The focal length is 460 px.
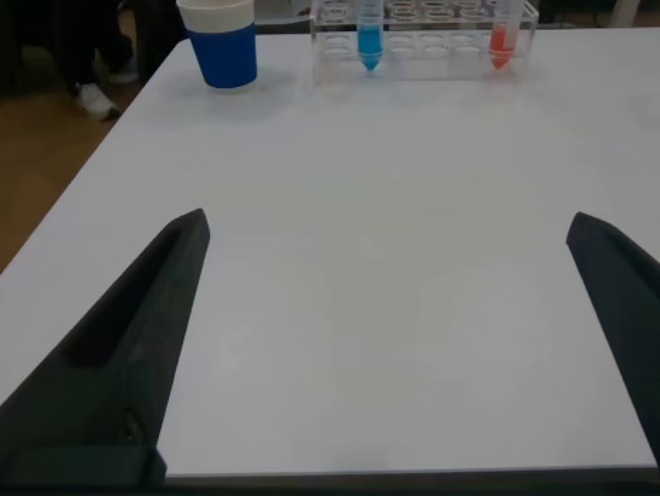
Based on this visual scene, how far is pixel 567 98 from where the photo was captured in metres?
0.468

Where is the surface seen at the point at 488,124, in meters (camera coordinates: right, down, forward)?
(0.155, -0.120, 0.436)

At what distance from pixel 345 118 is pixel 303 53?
6.94 inches

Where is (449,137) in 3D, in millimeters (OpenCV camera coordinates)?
(112, -104, 424)

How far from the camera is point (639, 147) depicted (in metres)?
0.398

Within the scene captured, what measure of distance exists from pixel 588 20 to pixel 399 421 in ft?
10.748

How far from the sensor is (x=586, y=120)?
435mm

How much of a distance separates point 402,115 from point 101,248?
29.6 centimetres

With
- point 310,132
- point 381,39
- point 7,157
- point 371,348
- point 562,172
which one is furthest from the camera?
point 7,157

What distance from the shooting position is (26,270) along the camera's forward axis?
12.70 inches

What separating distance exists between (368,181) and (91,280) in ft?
0.709

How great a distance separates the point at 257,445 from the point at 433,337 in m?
0.113

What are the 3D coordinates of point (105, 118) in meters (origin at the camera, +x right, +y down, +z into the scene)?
(-0.971, -0.561, 2.025)

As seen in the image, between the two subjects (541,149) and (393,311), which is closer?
(393,311)

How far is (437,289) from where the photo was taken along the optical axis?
29.2 cm

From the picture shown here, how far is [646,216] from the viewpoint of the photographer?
331 millimetres

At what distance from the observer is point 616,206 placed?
1.119 ft

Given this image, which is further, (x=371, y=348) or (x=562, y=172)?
(x=562, y=172)

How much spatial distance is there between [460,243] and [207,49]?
329mm

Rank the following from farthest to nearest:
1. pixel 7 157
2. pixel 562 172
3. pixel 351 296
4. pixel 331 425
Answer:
pixel 7 157
pixel 562 172
pixel 351 296
pixel 331 425

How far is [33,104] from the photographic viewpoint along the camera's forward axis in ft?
7.049

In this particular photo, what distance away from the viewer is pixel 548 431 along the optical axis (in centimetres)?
22.2

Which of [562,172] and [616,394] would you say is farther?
[562,172]
